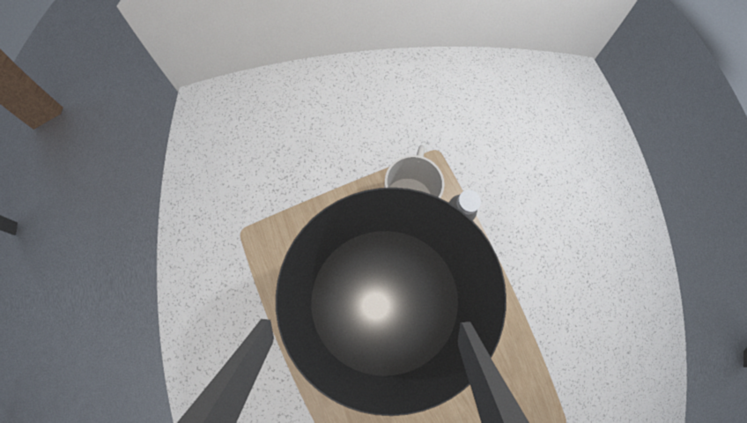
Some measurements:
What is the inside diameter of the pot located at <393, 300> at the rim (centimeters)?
23.3

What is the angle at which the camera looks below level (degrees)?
72

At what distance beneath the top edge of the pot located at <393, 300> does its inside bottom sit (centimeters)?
17.4

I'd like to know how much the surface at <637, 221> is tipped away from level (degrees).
0

